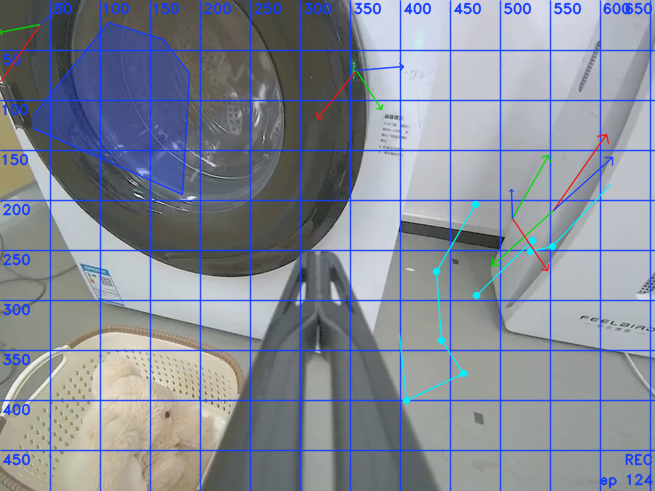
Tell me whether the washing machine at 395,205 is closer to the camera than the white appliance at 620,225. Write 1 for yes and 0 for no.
1
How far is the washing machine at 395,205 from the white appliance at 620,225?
40.2cm.
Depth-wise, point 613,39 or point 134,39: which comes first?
Point 134,39.
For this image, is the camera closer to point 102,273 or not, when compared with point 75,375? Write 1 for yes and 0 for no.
0
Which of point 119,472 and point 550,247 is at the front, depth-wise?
Point 119,472.
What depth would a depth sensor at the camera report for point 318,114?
34.5cm.
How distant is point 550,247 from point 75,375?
85.4cm.
